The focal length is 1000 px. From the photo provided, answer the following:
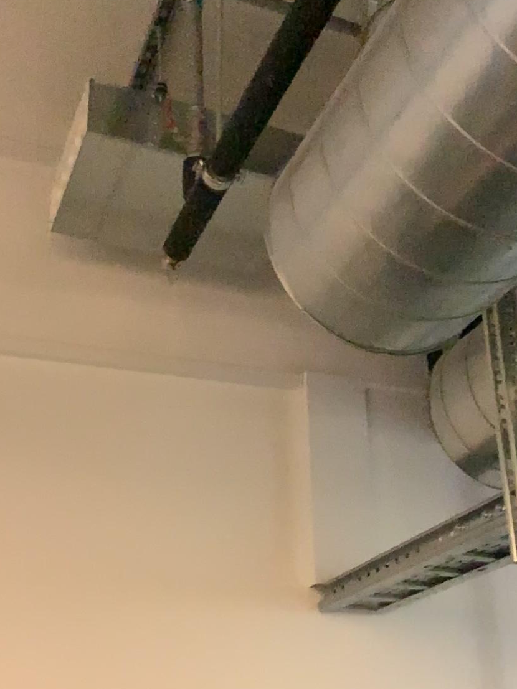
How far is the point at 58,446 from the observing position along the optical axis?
2.58m

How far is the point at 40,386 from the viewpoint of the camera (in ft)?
8.63

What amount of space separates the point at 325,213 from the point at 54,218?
1283mm

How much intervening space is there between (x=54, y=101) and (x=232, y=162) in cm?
102

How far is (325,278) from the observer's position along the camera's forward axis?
1481 mm

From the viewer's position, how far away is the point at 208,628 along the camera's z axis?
251 centimetres

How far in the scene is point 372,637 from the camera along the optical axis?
265 centimetres

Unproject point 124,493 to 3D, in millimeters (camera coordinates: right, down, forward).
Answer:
(-345, 385, 2590)

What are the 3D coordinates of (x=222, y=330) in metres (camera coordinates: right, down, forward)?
(-0.10, -0.04, 2.89)

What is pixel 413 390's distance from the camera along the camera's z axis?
119 inches

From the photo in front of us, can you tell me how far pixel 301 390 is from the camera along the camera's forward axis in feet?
9.45

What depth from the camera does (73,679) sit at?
2345 millimetres

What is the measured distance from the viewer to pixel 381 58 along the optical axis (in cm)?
128

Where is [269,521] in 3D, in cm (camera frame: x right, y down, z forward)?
(3, 48, 270)
